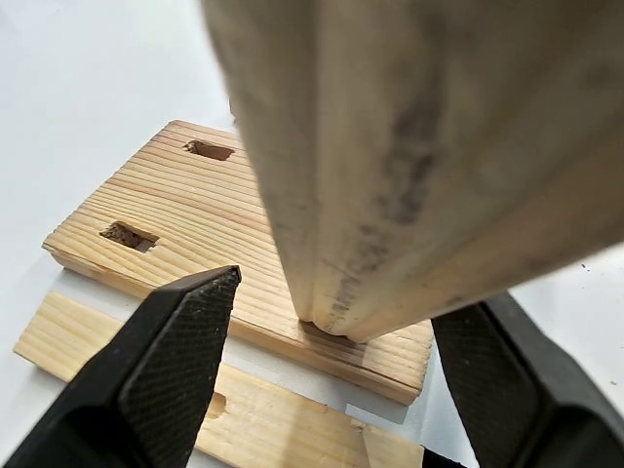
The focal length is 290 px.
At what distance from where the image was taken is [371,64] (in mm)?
34

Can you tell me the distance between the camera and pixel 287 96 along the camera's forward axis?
4.2 cm

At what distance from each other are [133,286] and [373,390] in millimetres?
134

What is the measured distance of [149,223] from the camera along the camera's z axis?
0.17 meters

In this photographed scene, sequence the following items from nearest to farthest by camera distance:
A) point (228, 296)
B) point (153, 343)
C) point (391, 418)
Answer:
point (153, 343) < point (228, 296) < point (391, 418)

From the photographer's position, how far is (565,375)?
53mm

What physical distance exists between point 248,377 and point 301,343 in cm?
2.8

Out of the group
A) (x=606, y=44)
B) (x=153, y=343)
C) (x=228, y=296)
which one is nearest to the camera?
(x=606, y=44)

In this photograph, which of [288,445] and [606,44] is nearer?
[606,44]

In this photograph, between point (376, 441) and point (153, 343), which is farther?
point (376, 441)

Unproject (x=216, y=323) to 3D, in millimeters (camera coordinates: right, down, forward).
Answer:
(-30, 20, 85)

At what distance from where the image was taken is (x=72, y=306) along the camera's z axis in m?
0.15

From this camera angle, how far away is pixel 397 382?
0.413 feet

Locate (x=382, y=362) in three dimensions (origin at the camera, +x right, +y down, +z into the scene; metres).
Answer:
(0.027, 0.048, 0.129)

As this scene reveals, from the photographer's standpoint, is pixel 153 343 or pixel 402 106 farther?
pixel 153 343

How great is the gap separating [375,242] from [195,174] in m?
0.17

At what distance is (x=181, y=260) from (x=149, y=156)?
0.10 meters

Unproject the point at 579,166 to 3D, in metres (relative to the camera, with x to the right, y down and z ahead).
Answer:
(0.031, -0.010, 0.035)

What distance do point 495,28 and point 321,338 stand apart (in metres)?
0.12

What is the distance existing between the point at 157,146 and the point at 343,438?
0.710 ft

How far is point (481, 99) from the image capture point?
0.03m

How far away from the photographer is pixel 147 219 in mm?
172

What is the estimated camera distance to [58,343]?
142 mm
